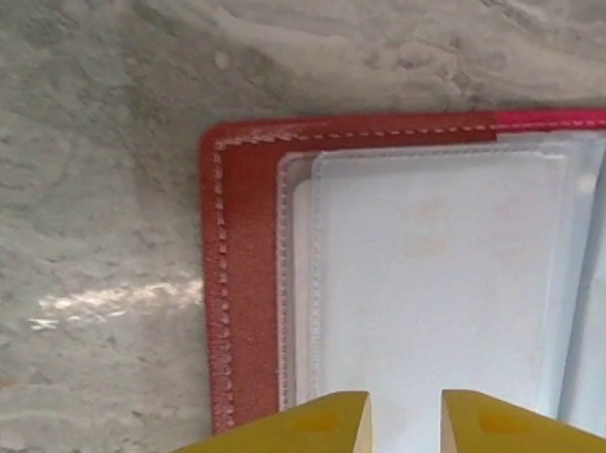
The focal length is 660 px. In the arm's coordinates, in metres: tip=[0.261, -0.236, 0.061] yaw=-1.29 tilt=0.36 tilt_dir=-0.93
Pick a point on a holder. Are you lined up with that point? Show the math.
Holder: at (241, 279)
Going straight down, the gripper lands at: (336, 293)
Error right in the picture ≈ -0.018 m
Error up in the picture ≈ 0.005 m
Picture right, in the arm's axes = (cos(yaw), sin(yaw)) = (cos(-1.29), sin(-1.29)) = (0.277, -0.961)
Picture up, in the arm's axes = (-sin(yaw), cos(yaw)) = (0.961, 0.277)
Move = error right × picture right + error up × picture up = -0.018 × (0.277, -0.961) + 0.005 × (0.961, 0.277) = (0.000, 0.019) m
Target = tip + move = (0.261, -0.236) + (0.000, 0.019) = (0.261, -0.217) m
Length of the move = √(0.000² + 0.019²) = 0.019 m
Lined up (within 0.02 m)? 0.019 < 0.02, so yes
